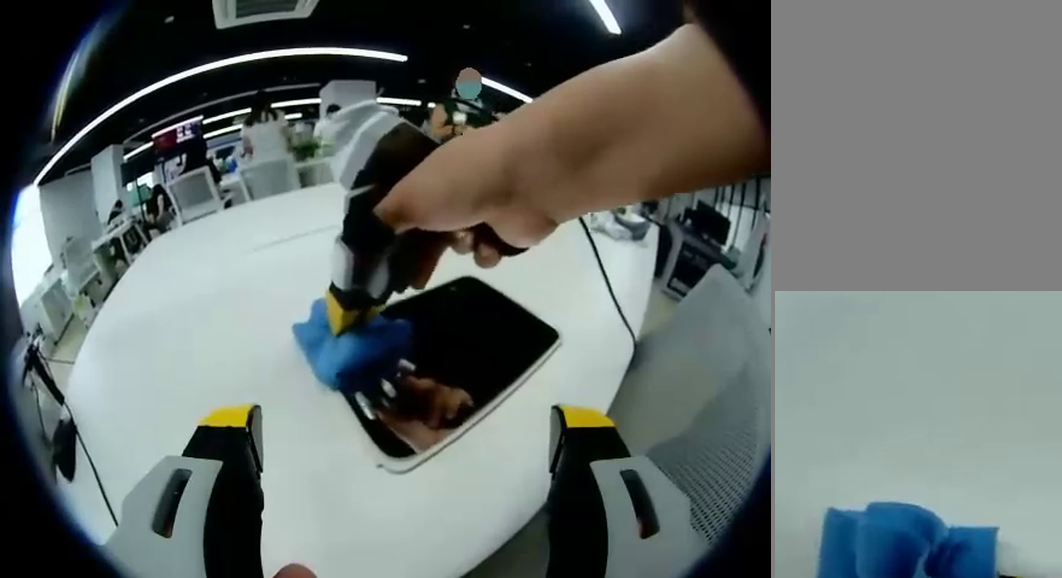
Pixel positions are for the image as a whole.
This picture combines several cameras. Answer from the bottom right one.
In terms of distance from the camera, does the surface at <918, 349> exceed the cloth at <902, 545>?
Yes.
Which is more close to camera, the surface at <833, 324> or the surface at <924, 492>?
Closer: the surface at <924, 492>
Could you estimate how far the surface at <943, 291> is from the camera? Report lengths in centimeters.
Roughly 20.1 cm from the viewpoint.
